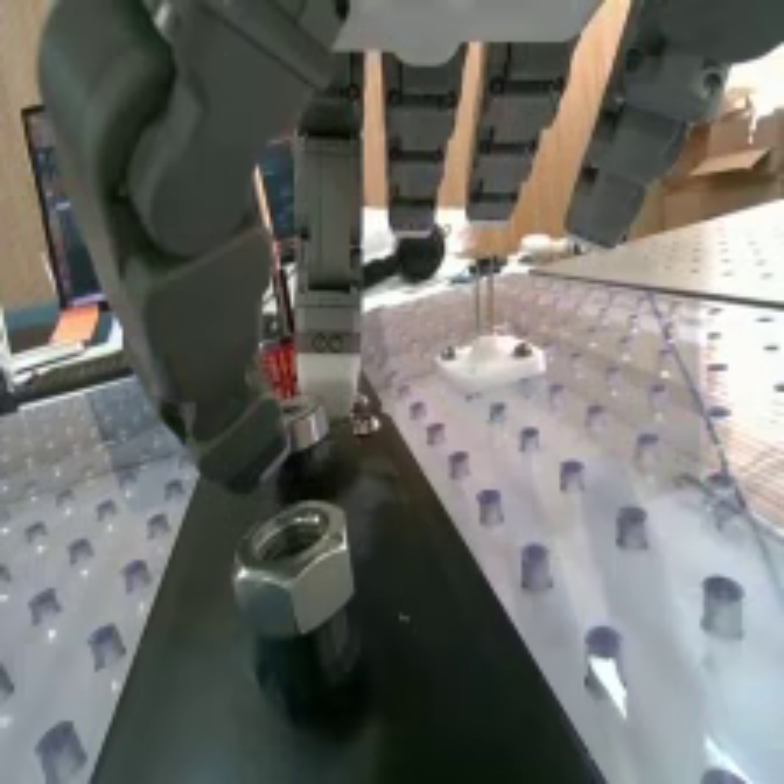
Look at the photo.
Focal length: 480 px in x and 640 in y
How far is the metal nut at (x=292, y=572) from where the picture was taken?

0.073 meters

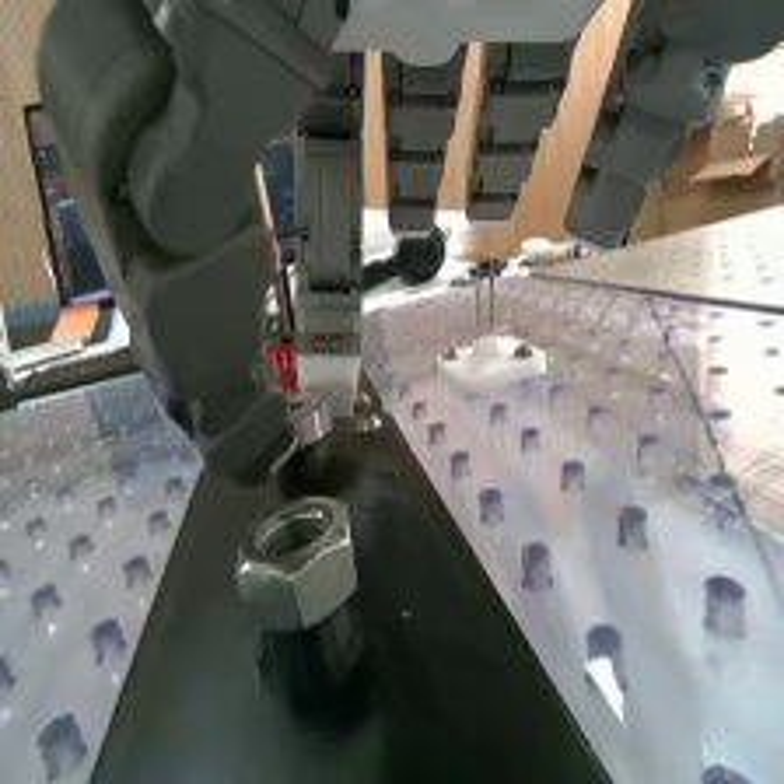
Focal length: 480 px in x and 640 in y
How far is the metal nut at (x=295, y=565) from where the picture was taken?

0.073 meters

